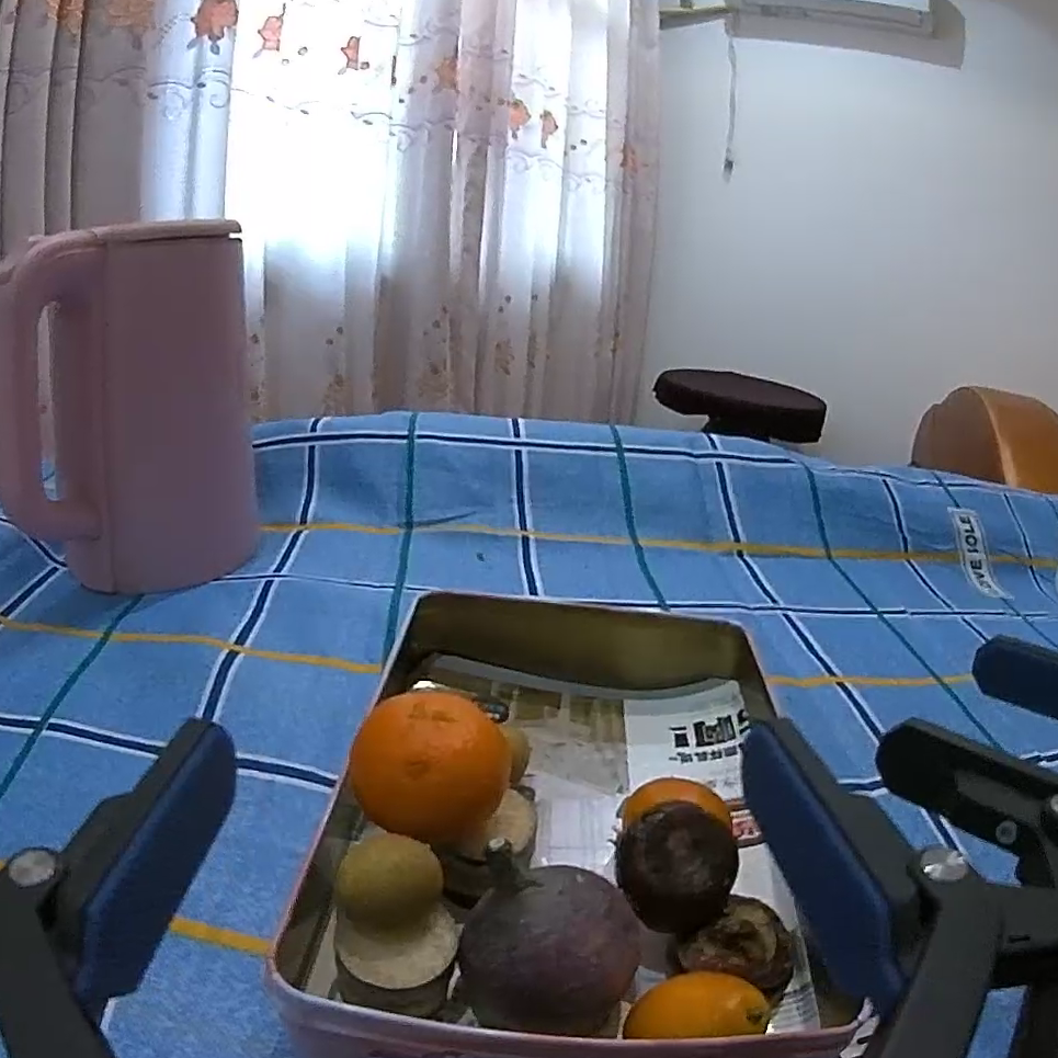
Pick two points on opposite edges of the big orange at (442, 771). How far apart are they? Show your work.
Real span ≈ 4.5 cm
Opposite edges: (363, 723), (498, 806)
Apparent span = √((498 − 363)² + (806 − 723)²) = 158 px
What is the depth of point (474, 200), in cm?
147.3
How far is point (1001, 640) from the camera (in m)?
0.152
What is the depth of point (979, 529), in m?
0.467
